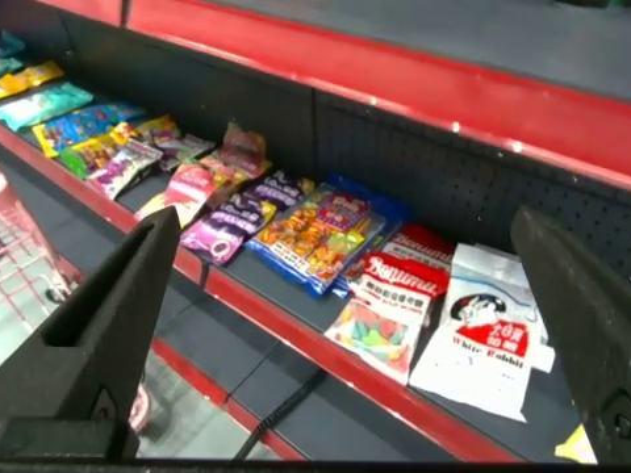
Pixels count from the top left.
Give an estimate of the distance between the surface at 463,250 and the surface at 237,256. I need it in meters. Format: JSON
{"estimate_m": 0.352}

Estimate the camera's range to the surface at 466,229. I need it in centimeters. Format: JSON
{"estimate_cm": 72.9}

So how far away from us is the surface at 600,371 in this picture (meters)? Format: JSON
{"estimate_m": 0.088}

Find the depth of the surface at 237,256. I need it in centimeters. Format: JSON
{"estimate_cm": 71.2}

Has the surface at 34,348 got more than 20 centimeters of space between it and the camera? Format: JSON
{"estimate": false}

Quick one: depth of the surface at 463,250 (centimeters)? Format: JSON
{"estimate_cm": 63.0}

